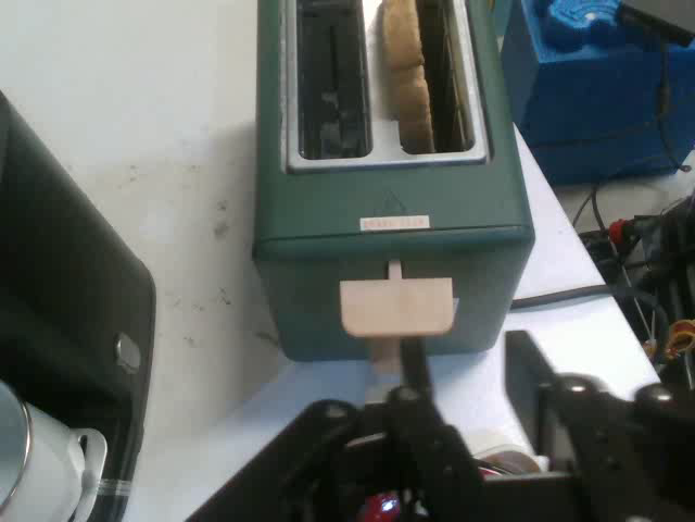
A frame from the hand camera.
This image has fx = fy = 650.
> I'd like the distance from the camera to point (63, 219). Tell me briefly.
Maybe 32 centimetres.
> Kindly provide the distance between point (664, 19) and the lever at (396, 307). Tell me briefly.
roughly 70 centimetres
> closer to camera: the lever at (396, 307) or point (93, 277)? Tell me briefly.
Going with the lever at (396, 307).
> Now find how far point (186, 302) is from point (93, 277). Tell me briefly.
Best guess: 10 centimetres.
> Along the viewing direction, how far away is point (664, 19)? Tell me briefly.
Around 80 centimetres.
